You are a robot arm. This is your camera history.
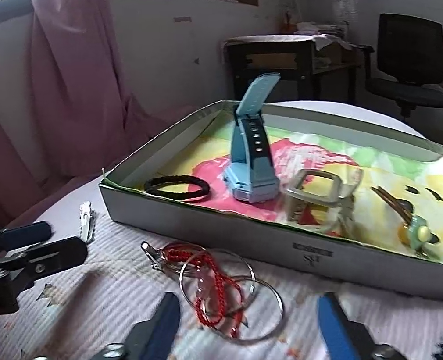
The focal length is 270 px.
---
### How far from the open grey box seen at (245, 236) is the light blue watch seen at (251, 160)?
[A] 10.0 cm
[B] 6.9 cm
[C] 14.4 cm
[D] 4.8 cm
[B] 6.9 cm

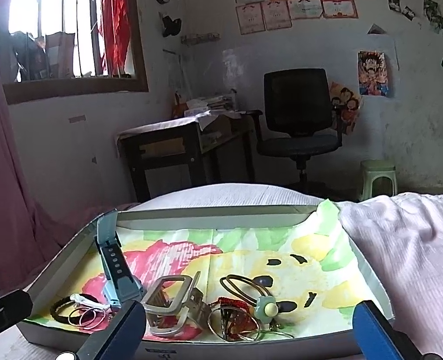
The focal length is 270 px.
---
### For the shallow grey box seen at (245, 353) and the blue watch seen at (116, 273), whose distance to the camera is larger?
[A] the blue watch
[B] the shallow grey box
[A] the blue watch

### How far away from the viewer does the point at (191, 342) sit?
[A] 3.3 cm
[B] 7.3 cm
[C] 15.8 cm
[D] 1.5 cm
[C] 15.8 cm

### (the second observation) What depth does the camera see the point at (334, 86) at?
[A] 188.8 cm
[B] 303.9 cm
[A] 188.8 cm

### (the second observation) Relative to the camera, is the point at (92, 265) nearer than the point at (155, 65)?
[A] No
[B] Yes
[B] Yes

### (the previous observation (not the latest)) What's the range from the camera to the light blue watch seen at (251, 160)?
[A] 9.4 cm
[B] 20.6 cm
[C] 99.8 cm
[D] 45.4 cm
[B] 20.6 cm

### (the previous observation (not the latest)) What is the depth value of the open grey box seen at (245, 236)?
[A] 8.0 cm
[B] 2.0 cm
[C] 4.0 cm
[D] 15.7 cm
[D] 15.7 cm

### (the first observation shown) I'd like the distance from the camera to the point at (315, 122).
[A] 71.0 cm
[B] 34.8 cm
[B] 34.8 cm

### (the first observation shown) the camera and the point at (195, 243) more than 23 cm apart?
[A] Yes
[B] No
[B] No

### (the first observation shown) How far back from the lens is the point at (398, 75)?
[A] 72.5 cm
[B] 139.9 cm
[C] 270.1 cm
[B] 139.9 cm

